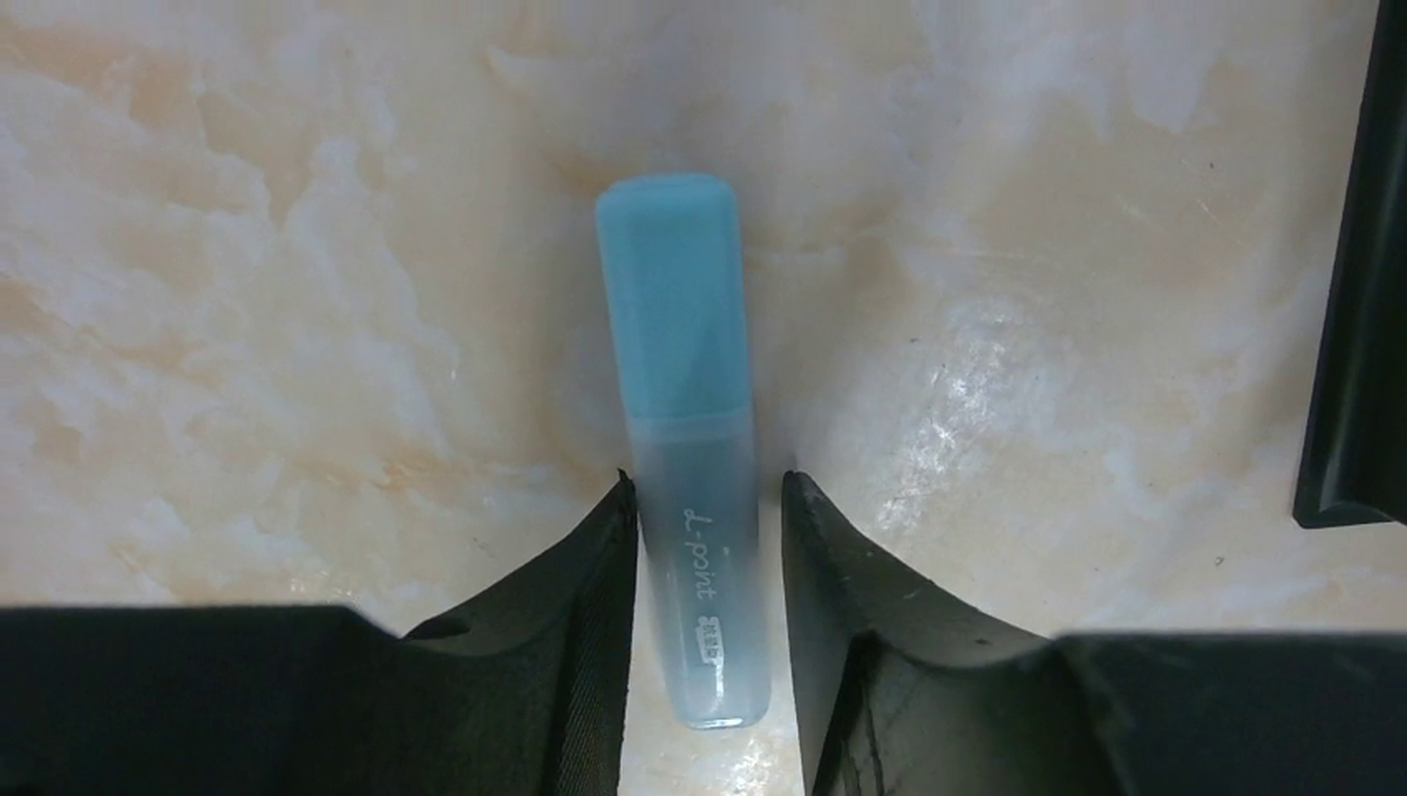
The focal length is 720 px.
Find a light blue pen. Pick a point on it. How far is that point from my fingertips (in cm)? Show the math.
Where the fingertips would meet: at (715, 491), depth ~ 14.9 cm
Light blue pen: at (666, 214), depth ~ 11.7 cm
Ahead = object depth - fingertip depth = 11.7 - 14.9 = -3.2 cm
Right of the fingertips ~ -0.8 cm
Down from the fingertips ~ -4.9 cm
Distance = sqrt(ahead**2 + right**2 + down**2) = sqrt((-3.2)**2 + (-0.8)**2 + (-4.9)**2) = 5.9 cm
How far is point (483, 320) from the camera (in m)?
0.14
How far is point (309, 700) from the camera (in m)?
0.03
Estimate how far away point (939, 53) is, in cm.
12.3
